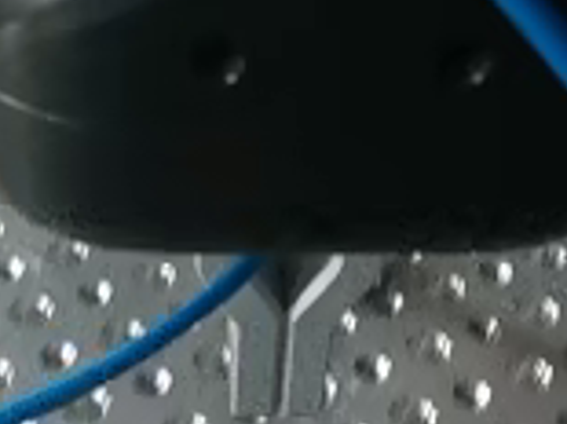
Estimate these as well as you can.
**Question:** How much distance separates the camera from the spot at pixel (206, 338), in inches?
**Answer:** 8.8 in

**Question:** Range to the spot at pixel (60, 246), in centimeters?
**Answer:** 24.0 cm

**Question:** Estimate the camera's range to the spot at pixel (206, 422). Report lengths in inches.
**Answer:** 8.1 in

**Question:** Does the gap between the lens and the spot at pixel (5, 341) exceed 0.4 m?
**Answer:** nope

